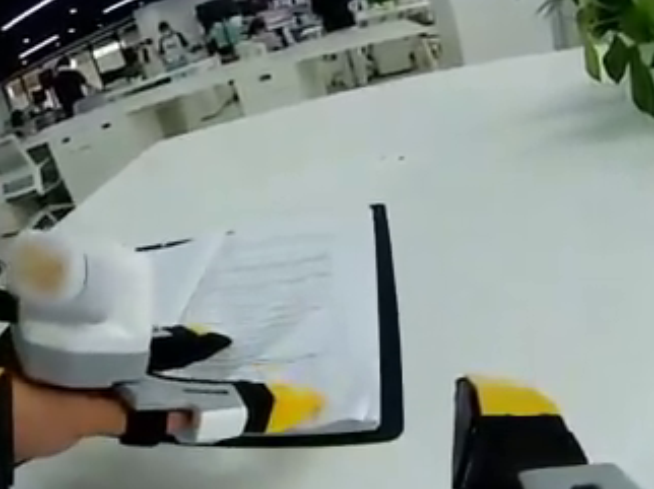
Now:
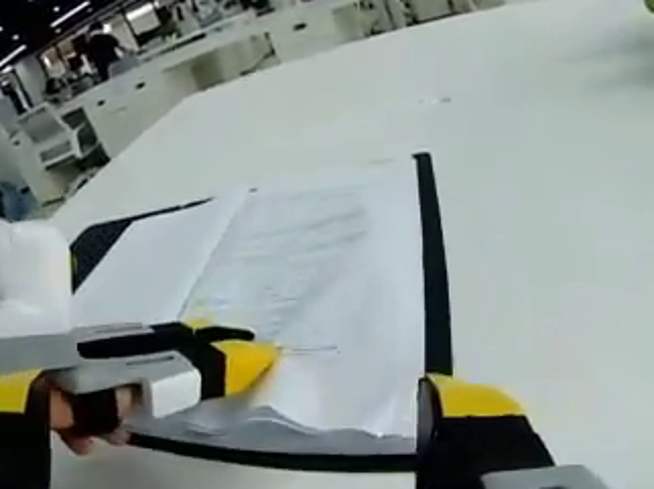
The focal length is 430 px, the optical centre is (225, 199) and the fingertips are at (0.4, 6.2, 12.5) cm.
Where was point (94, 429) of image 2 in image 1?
[138, 438]
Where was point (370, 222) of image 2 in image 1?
[334, 262]
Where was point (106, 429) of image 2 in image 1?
[151, 440]
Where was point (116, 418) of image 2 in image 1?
[165, 433]
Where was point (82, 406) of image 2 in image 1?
[136, 417]
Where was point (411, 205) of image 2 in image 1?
[368, 249]
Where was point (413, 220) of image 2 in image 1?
[369, 262]
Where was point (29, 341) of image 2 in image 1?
[115, 358]
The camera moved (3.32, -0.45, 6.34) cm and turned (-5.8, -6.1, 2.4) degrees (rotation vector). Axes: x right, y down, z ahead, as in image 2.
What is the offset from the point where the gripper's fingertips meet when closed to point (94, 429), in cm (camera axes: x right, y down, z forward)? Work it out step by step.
In image 1: (138, 438)
Lens distortion: too large to triangulate
Depth ≈ 17.5 cm
Right of the camera ≈ -6.2 cm
Down from the camera ≈ 10.8 cm
From the fingertips = (right, down, depth) - fingertips = (-6.2, 10.8, 17.5) - (0.4, 6.2, 12.5) = (-6.6, 4.6, 5.0) cm
If I closed now, would that point be between the fingertips? no
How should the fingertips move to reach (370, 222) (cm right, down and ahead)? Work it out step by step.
In image 1: (334, 262)
Lens distortion: too large to triangulate
Depth ≈ 32.8 cm
Right of the camera ≈ 11.5 cm
Down from the camera ≈ 1.8 cm
From the fingertips = (right, down, depth) - fingertips = (11.5, 1.8, 32.8) - (0.4, 6.2, 12.5) = (11.1, -4.4, 20.3) cm
If I closed now, would that point be between the fingertips? no
